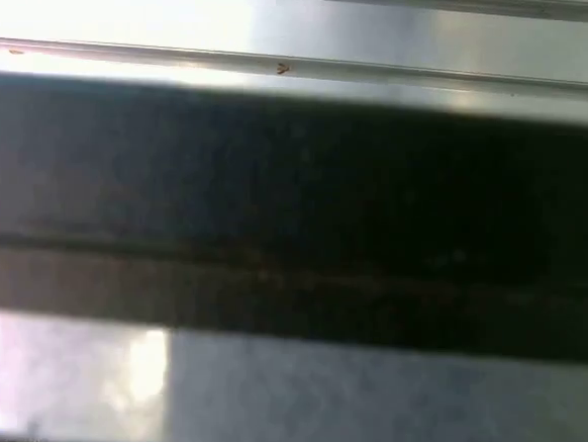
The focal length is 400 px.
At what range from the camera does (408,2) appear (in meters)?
0.199

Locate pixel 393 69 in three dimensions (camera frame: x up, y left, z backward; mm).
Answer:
(76, -50, -201)

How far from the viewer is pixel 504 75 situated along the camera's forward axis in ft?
0.655

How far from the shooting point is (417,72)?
0.201 m

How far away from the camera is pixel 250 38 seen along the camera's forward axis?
7.88 inches

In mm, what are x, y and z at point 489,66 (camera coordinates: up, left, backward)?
(77, -98, -199)

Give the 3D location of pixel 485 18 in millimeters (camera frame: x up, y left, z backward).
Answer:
(101, -96, -200)

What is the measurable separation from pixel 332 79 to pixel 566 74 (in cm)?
11.6

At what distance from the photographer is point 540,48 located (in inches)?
7.85

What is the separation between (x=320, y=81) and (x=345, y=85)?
12 millimetres

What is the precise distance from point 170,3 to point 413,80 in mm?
129

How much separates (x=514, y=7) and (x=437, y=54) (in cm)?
4.5

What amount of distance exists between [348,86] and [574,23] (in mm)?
117

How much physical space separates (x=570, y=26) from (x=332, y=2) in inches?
4.69

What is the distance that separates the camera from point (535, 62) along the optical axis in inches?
7.85

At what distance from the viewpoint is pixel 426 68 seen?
0.199 m

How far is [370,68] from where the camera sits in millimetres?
201

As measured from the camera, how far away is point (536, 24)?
20.0cm
